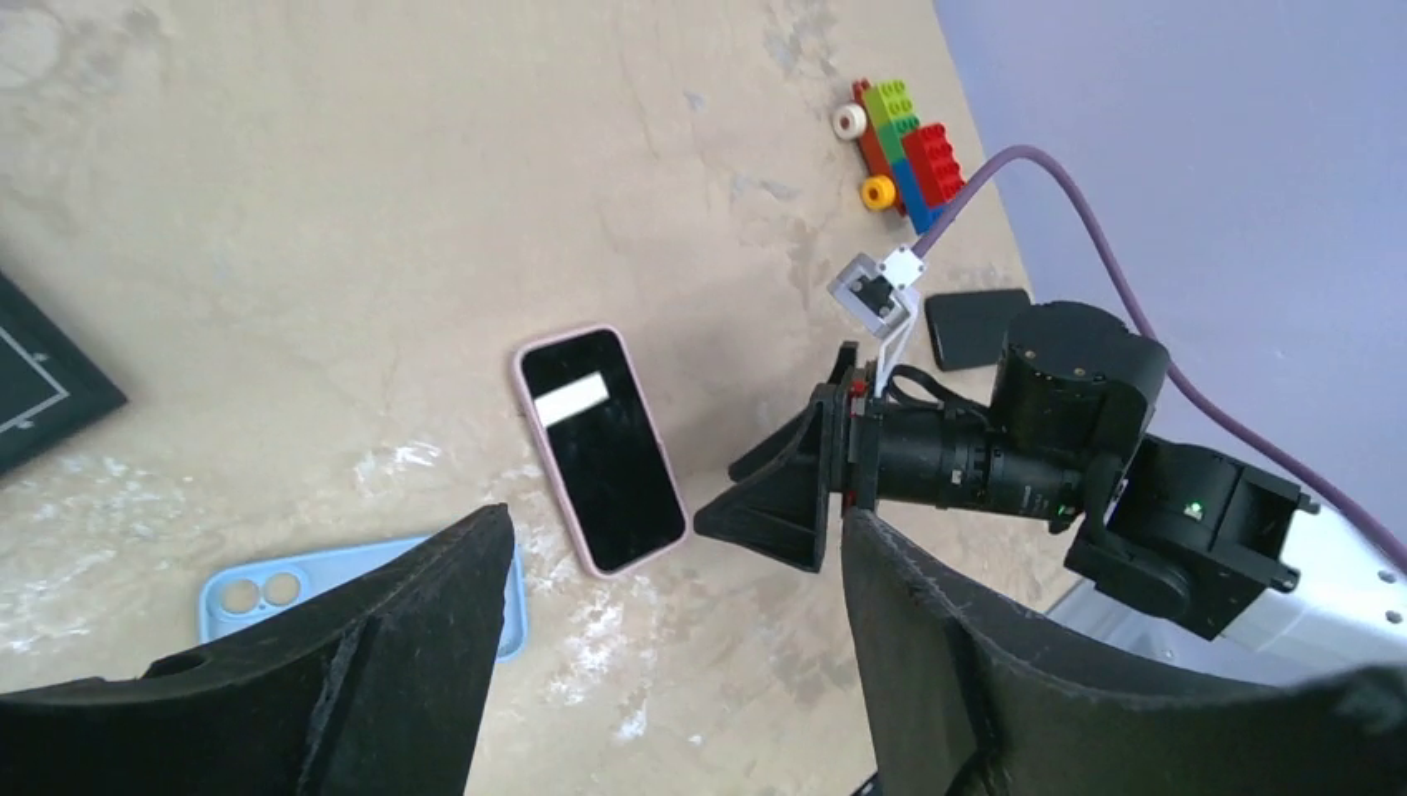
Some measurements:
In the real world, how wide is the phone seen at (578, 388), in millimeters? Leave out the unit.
74
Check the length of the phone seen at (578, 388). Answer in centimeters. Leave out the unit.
15.1
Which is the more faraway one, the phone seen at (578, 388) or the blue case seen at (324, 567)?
phone
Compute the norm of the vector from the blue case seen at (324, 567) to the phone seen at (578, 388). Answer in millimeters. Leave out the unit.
170
